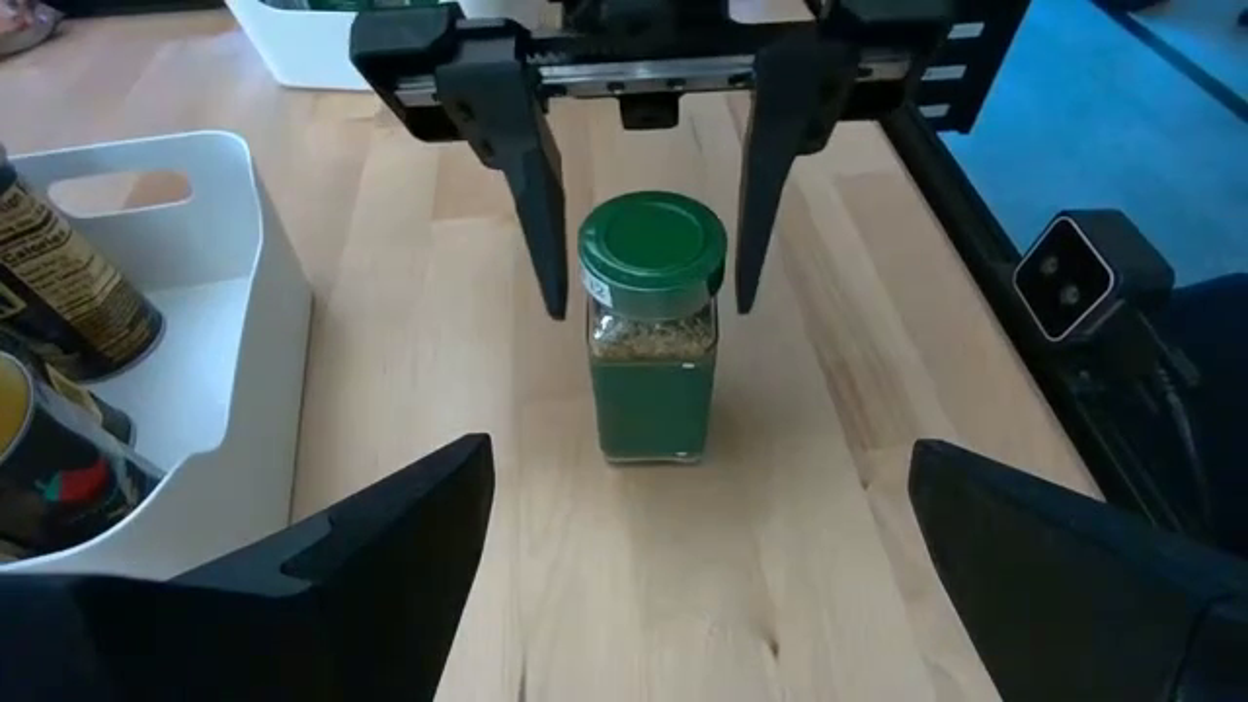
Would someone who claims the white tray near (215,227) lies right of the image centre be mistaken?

yes

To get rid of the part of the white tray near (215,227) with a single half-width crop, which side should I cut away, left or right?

left

